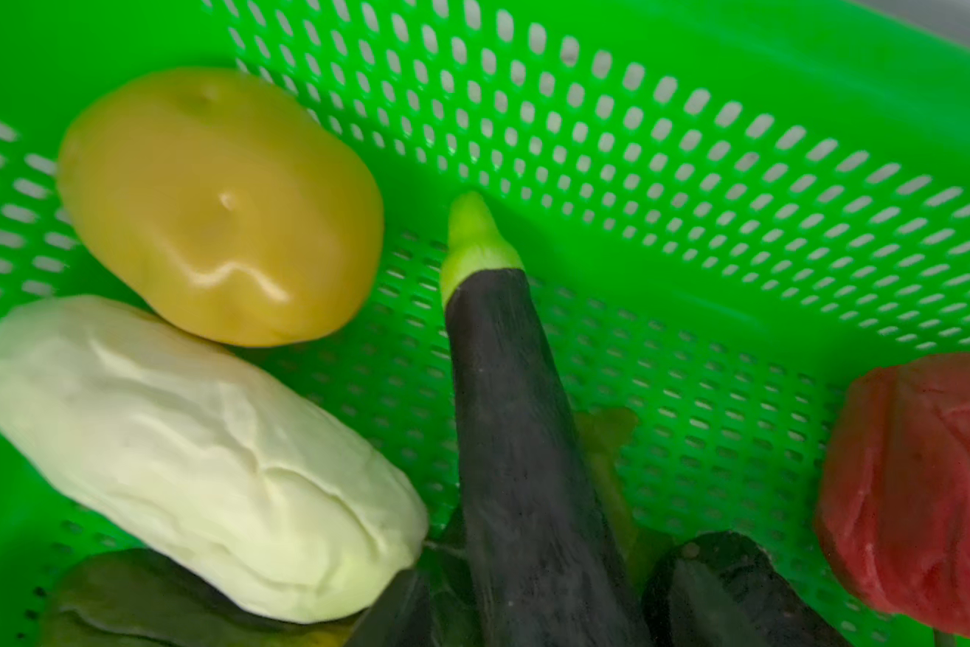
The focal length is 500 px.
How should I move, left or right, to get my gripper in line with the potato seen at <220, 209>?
Aligning the TCP with the potato seen at <220, 209> requires a shift to the left.

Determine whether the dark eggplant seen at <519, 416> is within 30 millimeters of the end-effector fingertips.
No.

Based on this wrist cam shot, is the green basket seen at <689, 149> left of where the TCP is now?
No.

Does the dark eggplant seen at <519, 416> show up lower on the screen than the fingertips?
No.

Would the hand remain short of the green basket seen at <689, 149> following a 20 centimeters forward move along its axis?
No.

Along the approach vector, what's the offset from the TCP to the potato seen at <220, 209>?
Projected onto the approach axis, the distance from the fingertips to the potato seen at <220, 209> comes to 5.9 centimeters.

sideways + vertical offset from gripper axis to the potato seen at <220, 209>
The in-plane displacement from the gripper axis to the potato seen at <220, 209> amounts to 7.9 centimeters to the left and 5.3 centimeters up.

